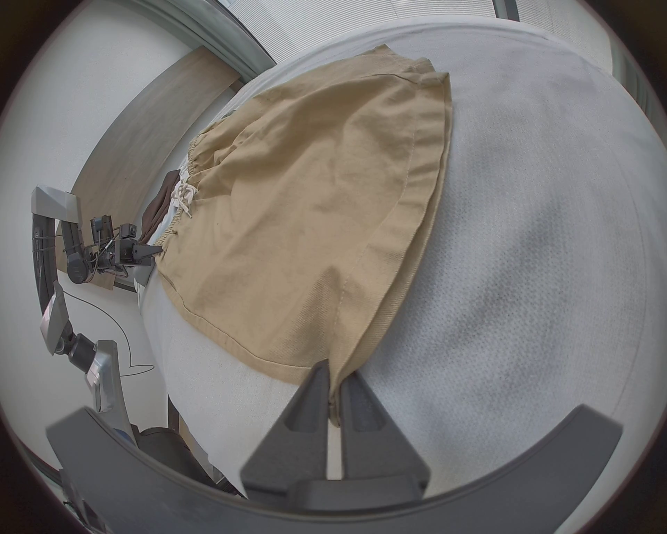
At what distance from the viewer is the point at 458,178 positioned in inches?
3.12

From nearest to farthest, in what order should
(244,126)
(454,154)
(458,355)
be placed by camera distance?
1. (458,355)
2. (454,154)
3. (244,126)

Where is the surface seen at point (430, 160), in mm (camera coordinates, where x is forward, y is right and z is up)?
(85, 55, 61)

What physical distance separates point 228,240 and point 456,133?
0.209m

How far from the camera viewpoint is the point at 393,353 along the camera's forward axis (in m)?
0.075

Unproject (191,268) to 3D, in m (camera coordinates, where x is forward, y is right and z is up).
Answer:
(0.189, -0.175, 0.000)

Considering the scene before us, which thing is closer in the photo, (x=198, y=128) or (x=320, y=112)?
(x=320, y=112)

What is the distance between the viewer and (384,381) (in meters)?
0.072

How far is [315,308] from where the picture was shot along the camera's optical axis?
0.302 ft

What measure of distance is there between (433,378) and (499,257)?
0.194ft

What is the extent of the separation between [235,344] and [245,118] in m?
0.349

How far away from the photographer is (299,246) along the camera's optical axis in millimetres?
124

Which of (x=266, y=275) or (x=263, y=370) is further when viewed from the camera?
(x=266, y=275)

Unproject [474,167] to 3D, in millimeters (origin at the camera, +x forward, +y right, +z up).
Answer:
(76, 78, 55)

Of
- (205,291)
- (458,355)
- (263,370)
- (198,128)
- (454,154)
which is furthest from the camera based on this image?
(198,128)

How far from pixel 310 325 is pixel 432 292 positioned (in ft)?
0.202

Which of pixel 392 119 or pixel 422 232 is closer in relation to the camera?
pixel 422 232

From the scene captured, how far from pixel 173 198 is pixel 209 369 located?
40.5cm

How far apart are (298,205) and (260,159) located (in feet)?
0.289

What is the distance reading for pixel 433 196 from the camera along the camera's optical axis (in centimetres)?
8.1

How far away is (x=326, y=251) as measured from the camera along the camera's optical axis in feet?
0.367

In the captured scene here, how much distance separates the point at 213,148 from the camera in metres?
0.260

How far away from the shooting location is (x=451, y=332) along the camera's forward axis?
2.55 inches
